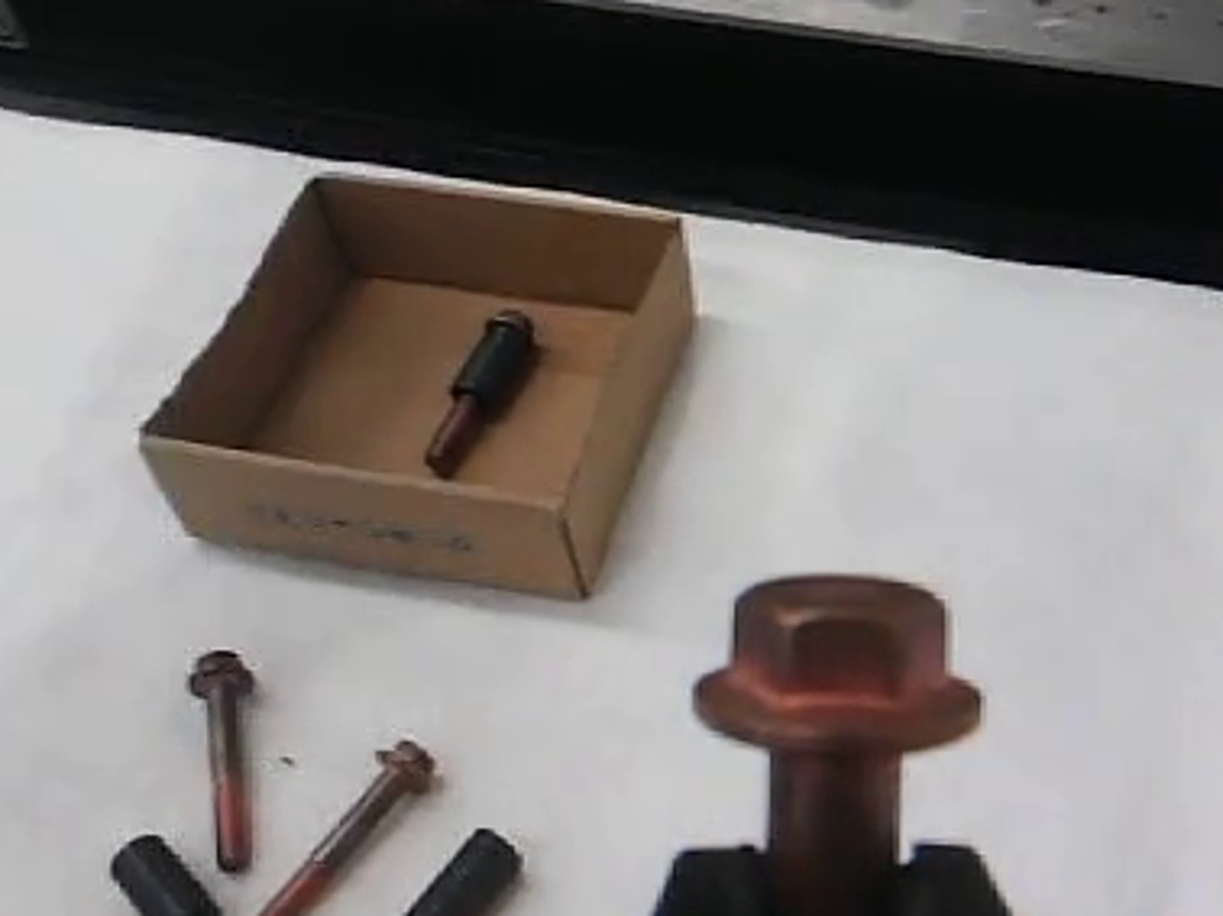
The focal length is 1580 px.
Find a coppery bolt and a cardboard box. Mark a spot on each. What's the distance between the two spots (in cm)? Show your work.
Coppery bolt: pixel (218, 681), depth ≈ 51.1 cm
Cardboard box: pixel (292, 432), depth ≈ 59.1 cm
Gap in the image plane ≈ 8.2 cm
Depth gap = 59.1 - 51.1 = 8.0 cm
Straight-line distance = √(gap in the image plane² + depth gap²) = √(8.2² + 8.0²) = 11.5 cm
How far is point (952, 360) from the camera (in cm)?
60.4
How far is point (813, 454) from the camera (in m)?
0.578
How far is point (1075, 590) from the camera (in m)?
0.536
